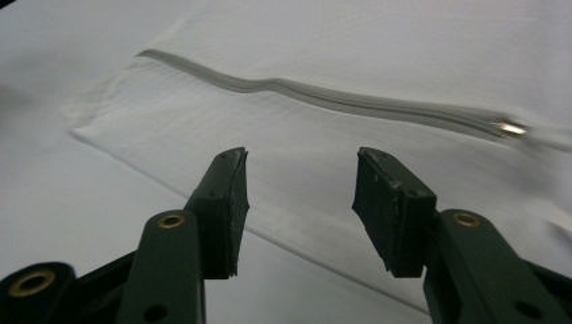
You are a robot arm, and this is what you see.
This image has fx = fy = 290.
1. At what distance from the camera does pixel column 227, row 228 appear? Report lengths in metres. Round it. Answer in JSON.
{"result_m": 0.07}
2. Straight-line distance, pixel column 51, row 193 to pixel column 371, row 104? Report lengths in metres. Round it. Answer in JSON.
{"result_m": 0.20}
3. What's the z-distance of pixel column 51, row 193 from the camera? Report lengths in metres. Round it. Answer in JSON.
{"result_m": 0.18}
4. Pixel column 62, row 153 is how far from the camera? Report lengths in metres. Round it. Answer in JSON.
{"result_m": 0.20}
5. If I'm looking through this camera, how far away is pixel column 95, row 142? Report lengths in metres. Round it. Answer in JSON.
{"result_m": 0.20}
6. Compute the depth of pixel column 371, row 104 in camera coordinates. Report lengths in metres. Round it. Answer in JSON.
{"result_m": 0.17}
